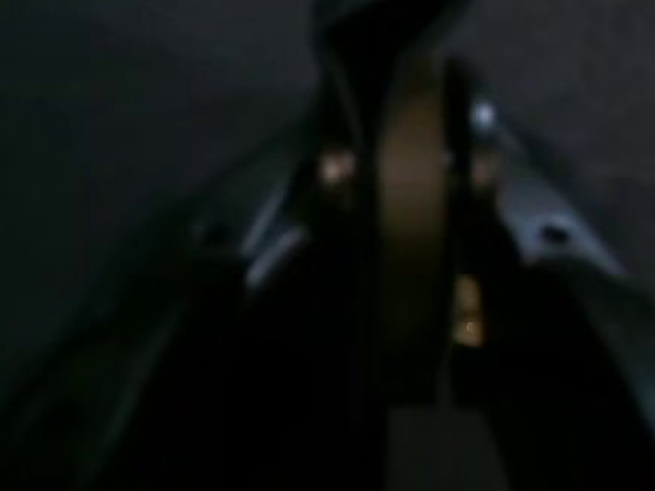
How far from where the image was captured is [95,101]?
18.6 cm

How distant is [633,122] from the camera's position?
0.226 m

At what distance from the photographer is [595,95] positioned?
22.4cm

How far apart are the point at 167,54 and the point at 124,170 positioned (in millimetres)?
30

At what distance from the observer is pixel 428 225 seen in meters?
0.100

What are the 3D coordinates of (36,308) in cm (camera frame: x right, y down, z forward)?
(-5.8, 1.2, 17.4)

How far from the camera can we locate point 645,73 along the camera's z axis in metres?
0.230

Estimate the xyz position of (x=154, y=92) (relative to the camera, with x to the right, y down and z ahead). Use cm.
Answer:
(-3.9, -3.6, 18.9)

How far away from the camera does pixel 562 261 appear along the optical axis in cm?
8.0

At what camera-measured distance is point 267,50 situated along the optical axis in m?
0.198

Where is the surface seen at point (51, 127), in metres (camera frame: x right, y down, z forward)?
(-0.060, -0.026, 0.182)

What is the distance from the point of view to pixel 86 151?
0.183 metres

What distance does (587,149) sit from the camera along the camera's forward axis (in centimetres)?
22.0

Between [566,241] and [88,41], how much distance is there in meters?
0.139
